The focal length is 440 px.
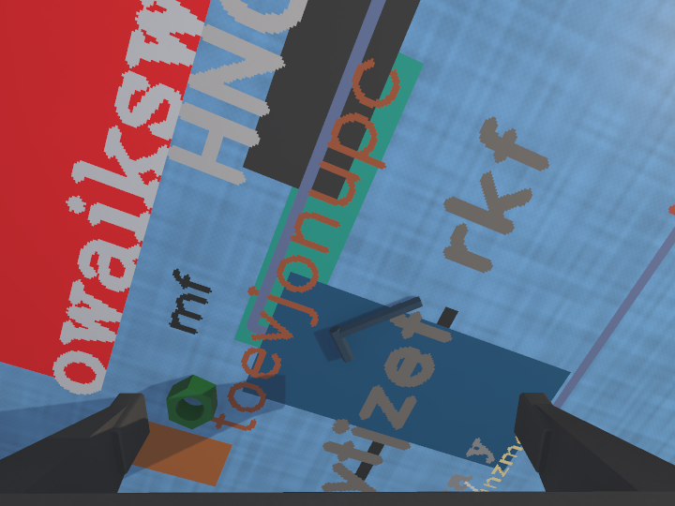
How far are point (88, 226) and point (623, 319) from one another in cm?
19.3

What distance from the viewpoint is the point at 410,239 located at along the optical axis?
152 mm

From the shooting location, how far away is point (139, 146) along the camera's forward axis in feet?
0.45

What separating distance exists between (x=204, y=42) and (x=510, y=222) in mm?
112

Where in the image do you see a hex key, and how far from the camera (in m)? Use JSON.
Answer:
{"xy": [368, 322], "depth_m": 0.158}

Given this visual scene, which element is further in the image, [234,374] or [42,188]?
[234,374]

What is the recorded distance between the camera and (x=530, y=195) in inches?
5.86

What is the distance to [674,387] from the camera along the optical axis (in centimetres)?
17.9

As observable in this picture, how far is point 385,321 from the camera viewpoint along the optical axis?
0.534 feet

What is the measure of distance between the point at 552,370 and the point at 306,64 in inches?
5.68

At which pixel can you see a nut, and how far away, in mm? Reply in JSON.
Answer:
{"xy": [188, 410], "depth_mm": 168}

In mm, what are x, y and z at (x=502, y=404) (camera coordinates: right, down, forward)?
(66, 61, 178)

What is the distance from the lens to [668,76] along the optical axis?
0.451 ft

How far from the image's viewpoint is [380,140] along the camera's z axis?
0.14 m

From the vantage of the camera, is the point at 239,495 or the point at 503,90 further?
the point at 503,90

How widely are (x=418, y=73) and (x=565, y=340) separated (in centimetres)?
11.3

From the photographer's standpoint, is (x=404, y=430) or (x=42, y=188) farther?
(x=404, y=430)

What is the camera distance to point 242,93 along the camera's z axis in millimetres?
134

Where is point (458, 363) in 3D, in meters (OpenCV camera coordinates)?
(0.047, 0.042, 0.170)
